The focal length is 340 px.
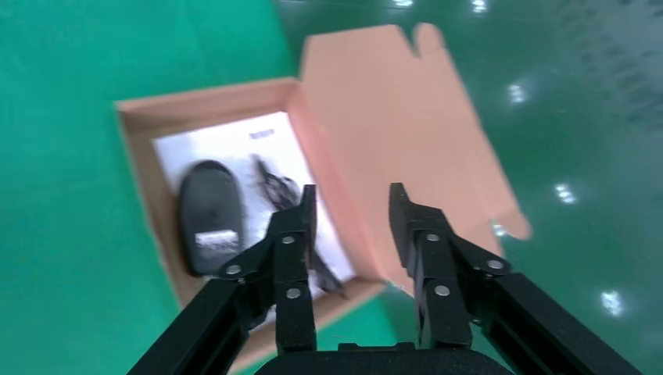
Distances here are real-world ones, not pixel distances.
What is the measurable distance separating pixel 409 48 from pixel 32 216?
427 mm

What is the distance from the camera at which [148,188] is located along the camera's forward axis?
0.322 metres

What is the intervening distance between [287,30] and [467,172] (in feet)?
1.002

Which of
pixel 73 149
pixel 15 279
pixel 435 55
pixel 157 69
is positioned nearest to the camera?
pixel 15 279

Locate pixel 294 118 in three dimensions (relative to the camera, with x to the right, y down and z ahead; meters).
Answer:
(-0.046, -0.086, 0.402)

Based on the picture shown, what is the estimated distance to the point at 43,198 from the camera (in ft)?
0.938

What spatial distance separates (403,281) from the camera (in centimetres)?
36.1

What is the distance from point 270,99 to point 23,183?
23.7cm

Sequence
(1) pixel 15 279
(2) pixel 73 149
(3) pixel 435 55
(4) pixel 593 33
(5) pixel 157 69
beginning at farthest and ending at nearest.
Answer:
1. (4) pixel 593 33
2. (3) pixel 435 55
3. (5) pixel 157 69
4. (2) pixel 73 149
5. (1) pixel 15 279

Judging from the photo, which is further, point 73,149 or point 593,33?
point 593,33

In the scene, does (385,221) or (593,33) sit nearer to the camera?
(385,221)

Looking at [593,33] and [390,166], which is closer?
[390,166]

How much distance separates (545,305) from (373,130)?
32.0cm

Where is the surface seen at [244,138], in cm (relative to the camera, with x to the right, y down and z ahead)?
(-10.1, -5.9, 38.4)

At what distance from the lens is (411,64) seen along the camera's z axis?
428 mm

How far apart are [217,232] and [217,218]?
0.045ft

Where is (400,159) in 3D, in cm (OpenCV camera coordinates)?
(7.8, -3.7, 39.6)

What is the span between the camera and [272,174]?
1.268ft

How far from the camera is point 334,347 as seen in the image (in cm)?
36.3

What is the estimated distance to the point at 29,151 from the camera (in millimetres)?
290

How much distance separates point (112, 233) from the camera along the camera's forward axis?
302 mm

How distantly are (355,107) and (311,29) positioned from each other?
0.581ft

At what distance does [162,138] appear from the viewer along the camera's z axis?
0.342 m
